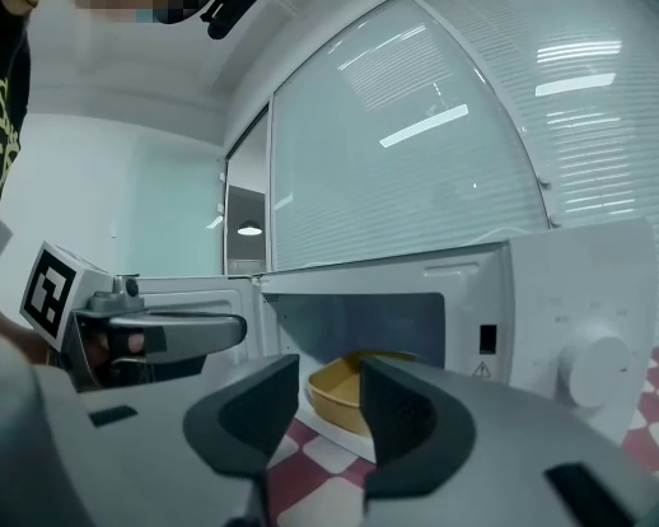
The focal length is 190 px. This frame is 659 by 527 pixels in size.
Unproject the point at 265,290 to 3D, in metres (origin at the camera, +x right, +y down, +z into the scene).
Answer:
(-0.106, 0.045, 0.306)

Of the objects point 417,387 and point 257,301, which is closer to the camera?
point 417,387

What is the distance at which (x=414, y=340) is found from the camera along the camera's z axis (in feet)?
1.319

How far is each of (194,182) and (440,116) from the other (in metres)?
1.886

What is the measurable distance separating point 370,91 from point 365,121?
0.145 metres

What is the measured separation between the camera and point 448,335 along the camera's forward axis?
130 millimetres

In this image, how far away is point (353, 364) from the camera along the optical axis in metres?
0.309

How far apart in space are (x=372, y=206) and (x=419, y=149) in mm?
223

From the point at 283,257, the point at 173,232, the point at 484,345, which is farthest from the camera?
the point at 173,232

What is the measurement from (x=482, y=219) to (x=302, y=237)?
650 mm

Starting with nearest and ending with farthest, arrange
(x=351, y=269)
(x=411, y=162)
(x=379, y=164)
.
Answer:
(x=351, y=269) → (x=411, y=162) → (x=379, y=164)

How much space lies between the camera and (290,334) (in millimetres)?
374

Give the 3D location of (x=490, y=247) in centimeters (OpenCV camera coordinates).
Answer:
(10.9, -1.1, 10.9)

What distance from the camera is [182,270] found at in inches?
52.85

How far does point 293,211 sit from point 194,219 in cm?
117.3

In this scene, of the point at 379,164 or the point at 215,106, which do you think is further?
the point at 215,106

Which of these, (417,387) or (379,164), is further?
(379,164)

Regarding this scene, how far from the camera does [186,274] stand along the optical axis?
136.2cm

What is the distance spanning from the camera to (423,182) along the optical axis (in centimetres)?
48.1

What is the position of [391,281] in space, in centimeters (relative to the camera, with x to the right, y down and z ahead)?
(5.3, 1.6, 16.2)

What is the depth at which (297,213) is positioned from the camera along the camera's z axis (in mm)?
843

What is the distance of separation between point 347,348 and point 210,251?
1550 mm

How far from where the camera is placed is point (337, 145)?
0.686 meters
